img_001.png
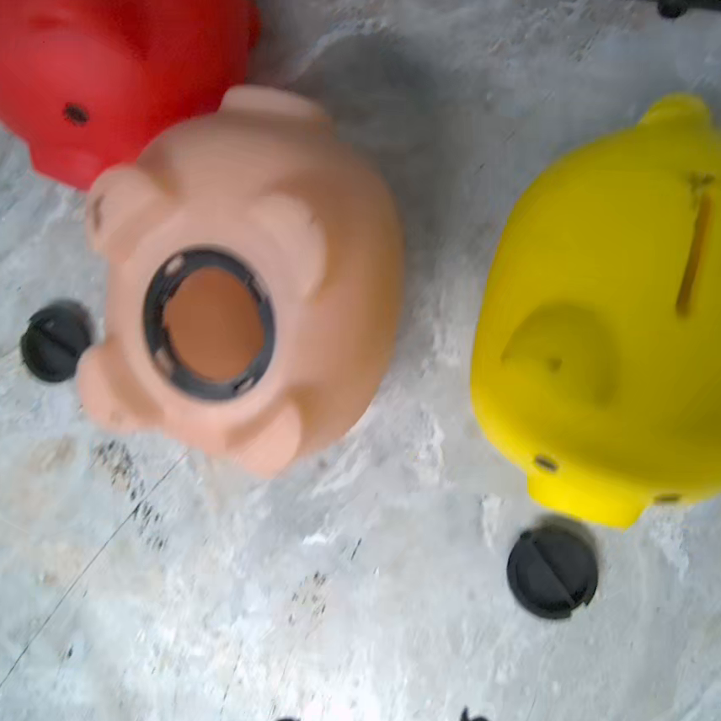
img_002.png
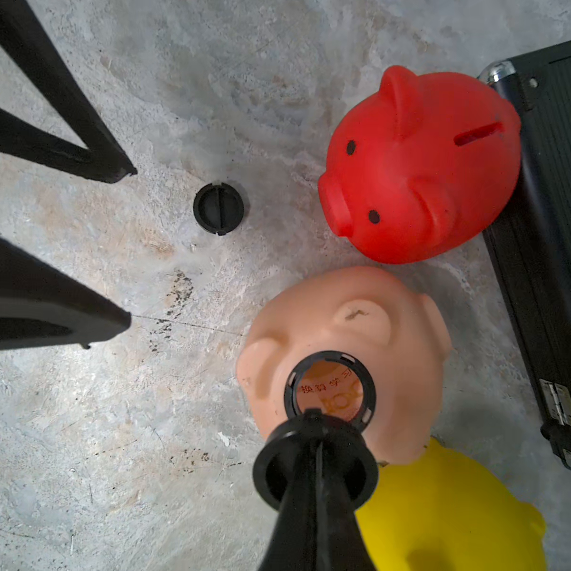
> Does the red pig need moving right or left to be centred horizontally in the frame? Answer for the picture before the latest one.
right
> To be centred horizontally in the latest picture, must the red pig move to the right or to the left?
left
